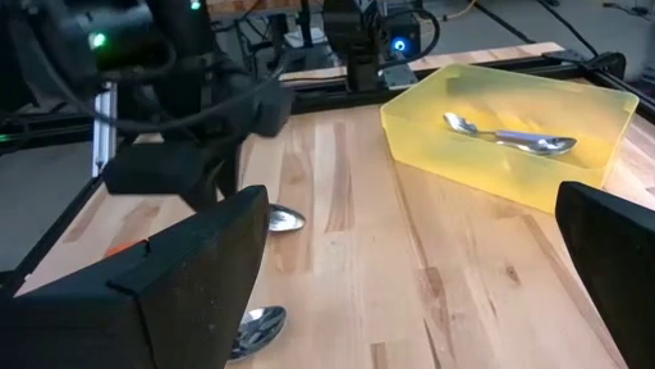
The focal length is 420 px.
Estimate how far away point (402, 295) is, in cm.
34.9
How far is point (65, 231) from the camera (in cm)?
45.3
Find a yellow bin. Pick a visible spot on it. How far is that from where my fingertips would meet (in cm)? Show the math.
Where the fingertips would meet: at (424, 209), depth ~ 10.9 cm
Yellow bin: at (505, 100), depth ~ 59.1 cm
Ahead = object depth - fingertip depth = 59.1 - 10.9 = 48.2 cm
Right of the fingertips ~ 16.1 cm
Down from the fingertips ~ -7.1 cm
Distance = sqrt(ahead**2 + right**2 + down**2) = sqrt(48.2**2 + 16.1**2 + (-7.1)**2) = 51.3 cm
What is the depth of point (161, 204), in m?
0.48
